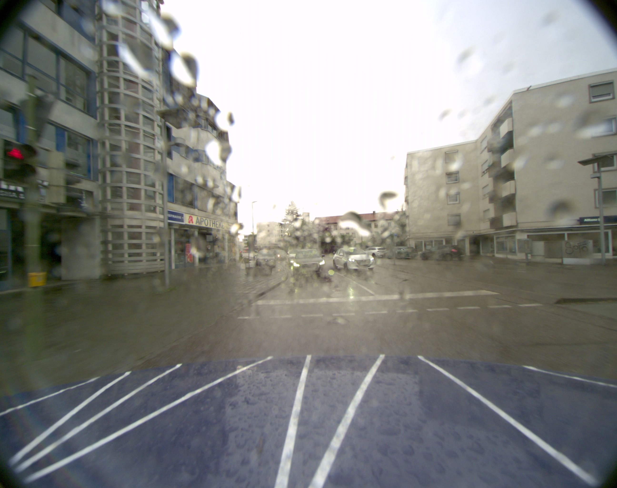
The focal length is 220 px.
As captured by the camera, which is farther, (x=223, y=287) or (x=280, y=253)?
(x=280, y=253)

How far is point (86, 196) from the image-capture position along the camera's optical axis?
10.1m

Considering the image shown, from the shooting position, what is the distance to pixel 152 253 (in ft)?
37.6

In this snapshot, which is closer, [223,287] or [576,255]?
[223,287]

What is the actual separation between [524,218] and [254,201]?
28.8m

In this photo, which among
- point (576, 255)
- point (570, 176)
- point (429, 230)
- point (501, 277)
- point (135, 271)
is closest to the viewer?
point (501, 277)

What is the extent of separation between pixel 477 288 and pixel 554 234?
1827 cm

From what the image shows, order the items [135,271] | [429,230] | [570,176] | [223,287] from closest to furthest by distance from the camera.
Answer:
[223,287] < [135,271] < [570,176] < [429,230]

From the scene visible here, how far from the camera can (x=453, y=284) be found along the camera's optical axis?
8055mm

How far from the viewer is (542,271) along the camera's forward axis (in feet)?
48.7

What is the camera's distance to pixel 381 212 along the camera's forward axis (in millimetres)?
68673

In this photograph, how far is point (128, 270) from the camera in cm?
1075

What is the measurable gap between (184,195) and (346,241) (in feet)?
124

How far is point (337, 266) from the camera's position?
14.8m

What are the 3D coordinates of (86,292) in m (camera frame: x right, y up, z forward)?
(-8.45, -1.74, 8.21)

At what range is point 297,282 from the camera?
10865 millimetres

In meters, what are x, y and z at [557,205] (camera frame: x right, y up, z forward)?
(20.25, 3.31, 17.69)

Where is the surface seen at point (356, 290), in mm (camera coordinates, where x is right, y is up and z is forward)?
(1783, -1640, 8177)

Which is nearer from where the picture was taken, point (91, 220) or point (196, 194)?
point (91, 220)

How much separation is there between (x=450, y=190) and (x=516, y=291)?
2644 cm

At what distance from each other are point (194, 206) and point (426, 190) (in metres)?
28.2

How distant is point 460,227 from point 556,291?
25019 mm

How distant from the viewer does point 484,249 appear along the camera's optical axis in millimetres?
26702
